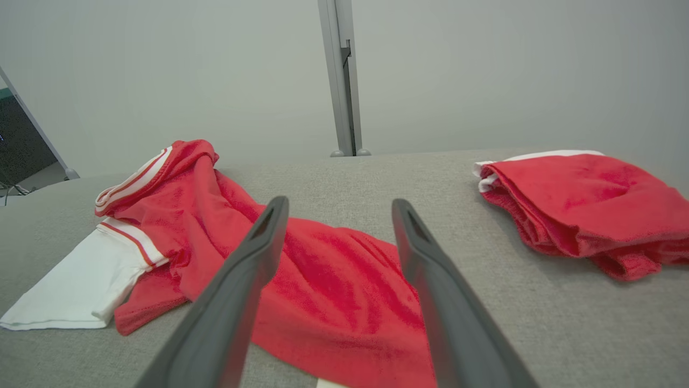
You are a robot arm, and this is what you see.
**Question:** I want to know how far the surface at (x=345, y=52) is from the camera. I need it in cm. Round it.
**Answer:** Approximately 59 cm

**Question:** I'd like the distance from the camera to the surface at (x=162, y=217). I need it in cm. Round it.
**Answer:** Approximately 26 cm

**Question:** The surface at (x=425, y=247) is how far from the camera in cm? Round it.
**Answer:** Approximately 8 cm

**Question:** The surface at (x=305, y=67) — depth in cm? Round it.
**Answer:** Approximately 61 cm

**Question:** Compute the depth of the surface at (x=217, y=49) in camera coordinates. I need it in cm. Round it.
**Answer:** Approximately 61 cm

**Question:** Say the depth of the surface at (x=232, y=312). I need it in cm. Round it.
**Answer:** Approximately 6 cm

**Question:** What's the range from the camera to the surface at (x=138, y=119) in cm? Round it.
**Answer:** Approximately 73 cm

